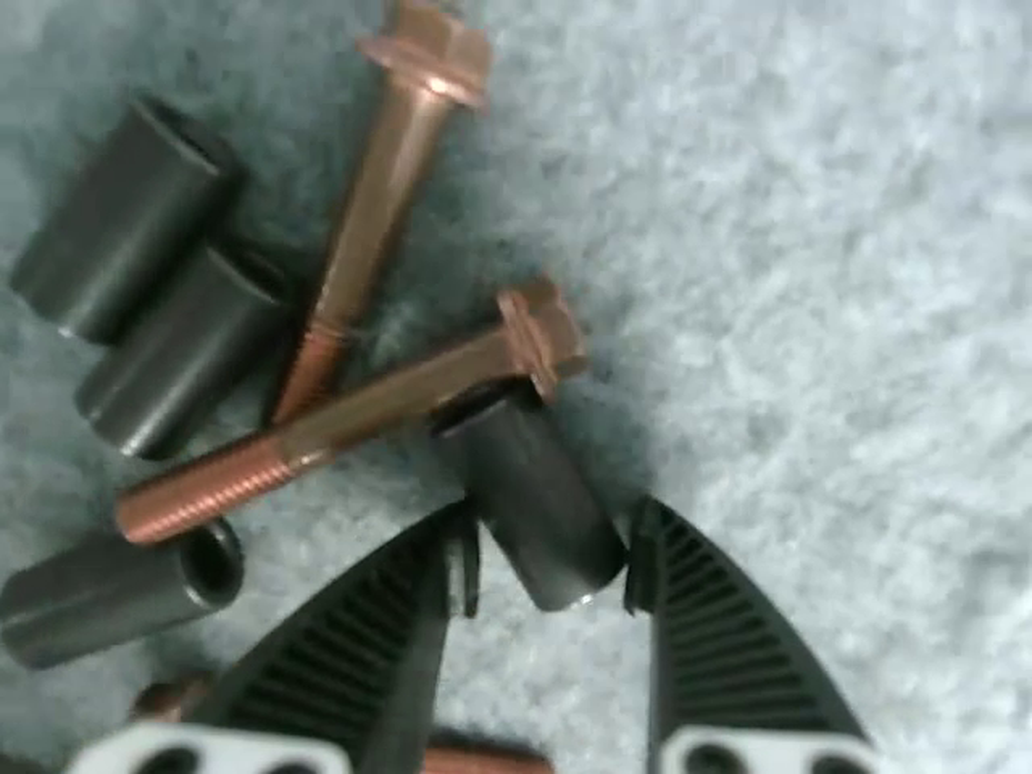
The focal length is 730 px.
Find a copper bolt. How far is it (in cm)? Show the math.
Pixel: (536, 342)
Endpoints: (156, 541), (573, 319)
Size in pixels = sqrt((573 - 156)^2 + (541 - 319)^2) = 472 px
Physical size: about 7.2 cm
Distance = focal length * physical size / size in pixels = 730 * 7.2 / 472 = 11.1 cm
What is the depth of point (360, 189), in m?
0.105
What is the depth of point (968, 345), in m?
0.116
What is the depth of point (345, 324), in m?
0.110
